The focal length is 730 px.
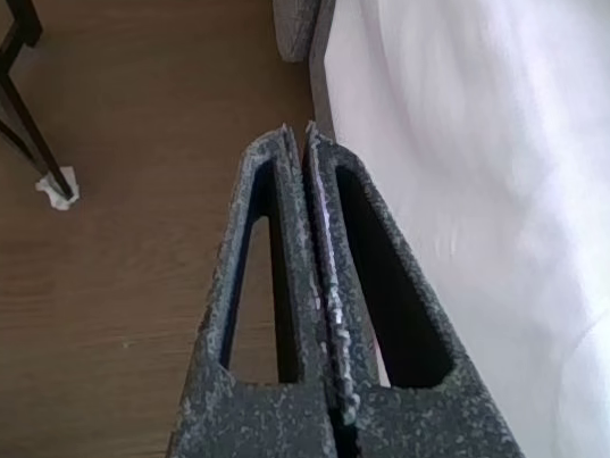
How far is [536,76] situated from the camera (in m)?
0.280

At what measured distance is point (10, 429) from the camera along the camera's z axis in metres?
0.749

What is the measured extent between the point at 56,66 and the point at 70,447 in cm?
47.8

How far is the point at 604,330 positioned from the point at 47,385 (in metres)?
0.654

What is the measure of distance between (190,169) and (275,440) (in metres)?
0.818

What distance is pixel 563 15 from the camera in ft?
0.928

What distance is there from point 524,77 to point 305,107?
2.166ft

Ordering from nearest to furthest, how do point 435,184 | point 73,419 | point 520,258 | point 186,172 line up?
point 520,258 < point 435,184 < point 73,419 < point 186,172

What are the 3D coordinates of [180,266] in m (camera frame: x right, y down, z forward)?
(-0.148, 0.043, 0.829)

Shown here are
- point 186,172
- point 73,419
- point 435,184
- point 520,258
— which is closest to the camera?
point 520,258

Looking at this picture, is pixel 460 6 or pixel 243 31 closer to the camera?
pixel 460 6

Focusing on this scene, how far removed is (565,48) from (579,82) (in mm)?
15

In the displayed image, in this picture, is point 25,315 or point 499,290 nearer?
point 499,290

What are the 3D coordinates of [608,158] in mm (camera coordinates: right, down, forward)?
(105, -25, 267)

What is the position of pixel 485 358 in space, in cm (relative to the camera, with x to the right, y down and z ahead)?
(7.3, 5.3, 31.6)

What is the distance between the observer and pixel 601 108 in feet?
0.892

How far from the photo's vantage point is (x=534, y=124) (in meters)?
0.278

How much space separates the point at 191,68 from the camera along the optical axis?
0.934 metres

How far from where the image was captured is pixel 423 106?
0.367m

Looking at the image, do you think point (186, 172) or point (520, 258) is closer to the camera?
point (520, 258)

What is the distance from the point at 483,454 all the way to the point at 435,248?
0.966 ft

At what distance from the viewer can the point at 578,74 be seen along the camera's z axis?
0.277 metres

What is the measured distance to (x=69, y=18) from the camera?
94.4 cm
